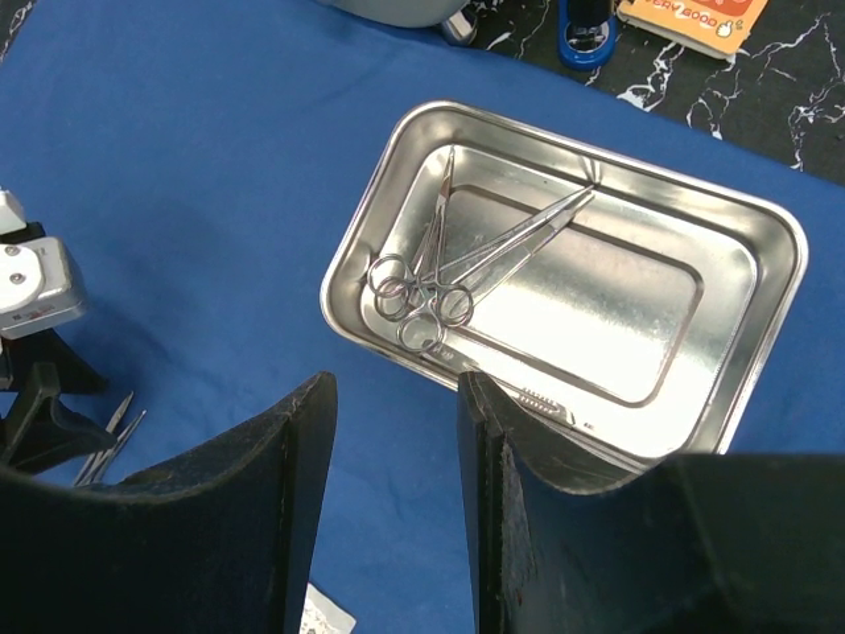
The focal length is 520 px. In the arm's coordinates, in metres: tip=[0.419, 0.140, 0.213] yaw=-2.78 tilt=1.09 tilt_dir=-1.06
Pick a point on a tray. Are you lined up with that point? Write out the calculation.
Tray: pixel (631, 336)
Spot straight below the gripper: (482, 403)
Error right in the picture ≈ 0.091 m
Error up in the picture ≈ 0.038 m
Picture right, in the arm's axes = (cos(yaw), sin(yaw)) = (cos(-2.78), sin(-2.78)) = (-0.935, -0.354)
Picture up, in the arm's axes = (-sin(yaw), cos(yaw)) = (0.354, -0.935)
Move = error right · picture right + error up · picture up = 0.091 · (-0.935, -0.354) + 0.038 · (0.354, -0.935) = (-0.072, -0.068) m
New position = tip + move = (0.419, 0.140) + (-0.072, -0.068) = (0.347, 0.072) m
Length of the move = √((-0.072)² + (-0.068)²) = 0.099 m
Lined up (within 0.02 m)? 0.099 ≥ 0.02, so no
